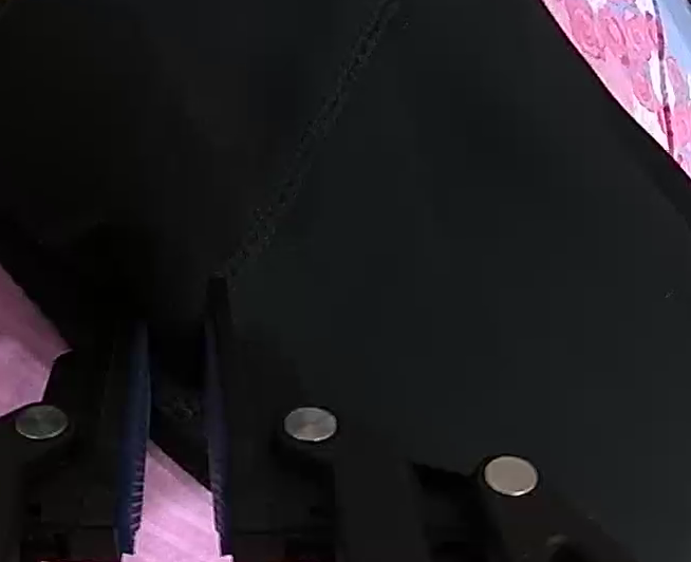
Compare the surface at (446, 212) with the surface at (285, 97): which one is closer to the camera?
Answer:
The closer one is the surface at (285, 97).
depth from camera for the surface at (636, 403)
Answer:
Roughly 21.9 cm from the viewpoint.
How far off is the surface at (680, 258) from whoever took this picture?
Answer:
Around 25.1 cm.
